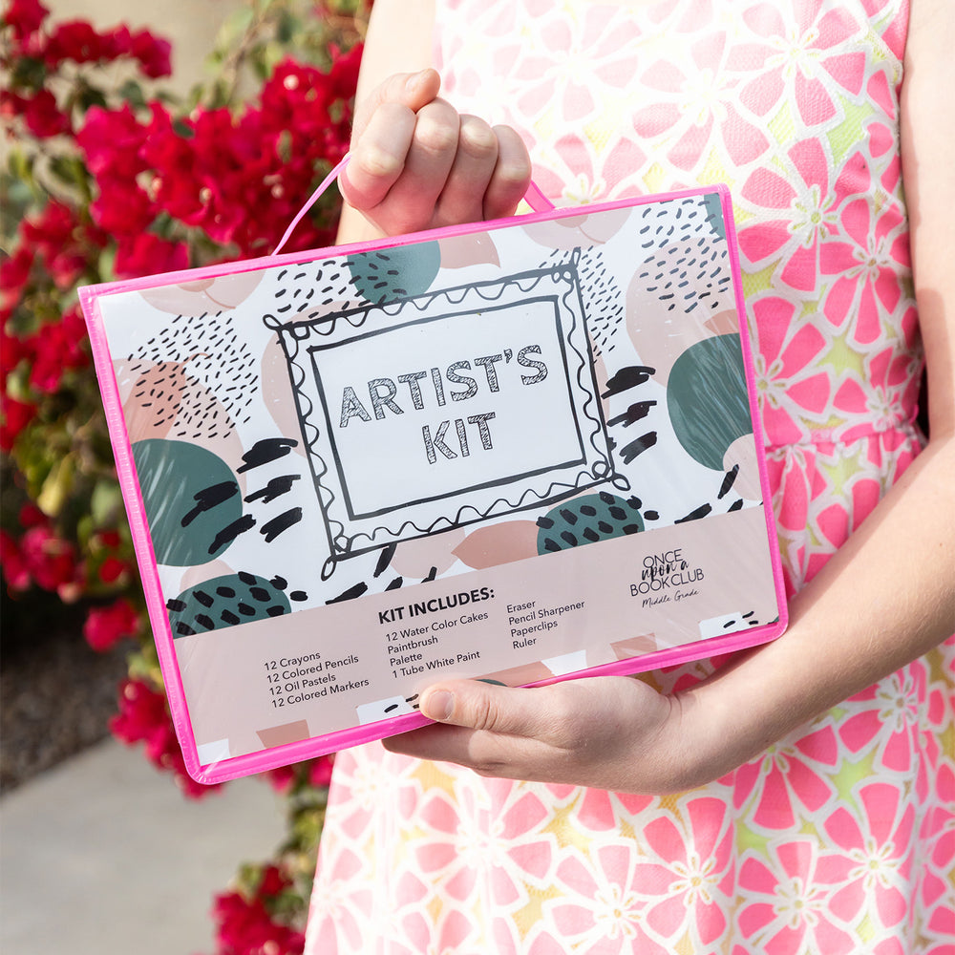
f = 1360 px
Tell me the distance between the camera and pixel 489,246. In centimetres, please. -> Approx. 58.2 cm
How far away does the art kit pouch sit from the point where this was shot (centimetres)? -> Approx. 57.8 cm
What's the camera's distance to pixel 624,421 (centimetres)? -> Approx. 59.8 cm
The art kit pouch near 438,468 to pixel 489,246, how far (centimetres)? -> Approx. 9.7 cm
how far pixel 318,460 from pixel 214,288
In centimetres, please. -> Approx. 8.2 cm
So how far away from us is pixel 214,288 in this picture (centimetres)? -> Approx. 55.8 cm
